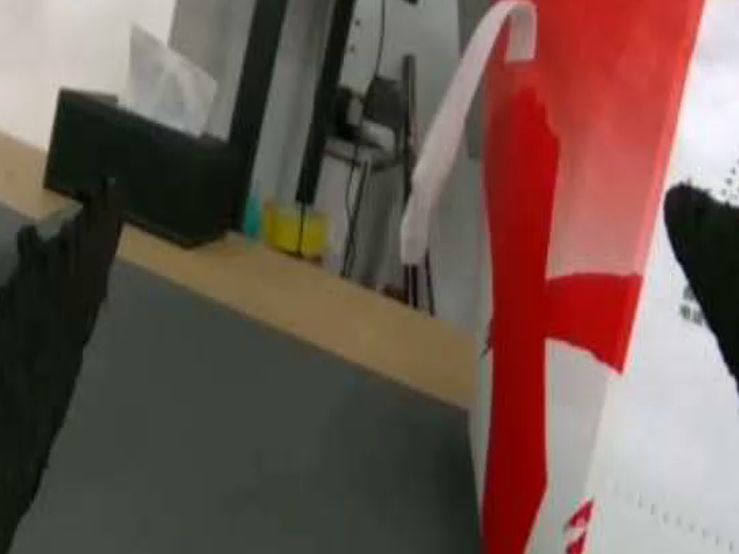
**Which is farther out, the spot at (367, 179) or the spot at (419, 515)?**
the spot at (367, 179)

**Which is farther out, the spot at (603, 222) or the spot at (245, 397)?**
the spot at (245, 397)

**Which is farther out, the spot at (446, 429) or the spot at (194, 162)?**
the spot at (194, 162)

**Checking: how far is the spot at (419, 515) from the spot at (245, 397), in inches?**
5.8 in

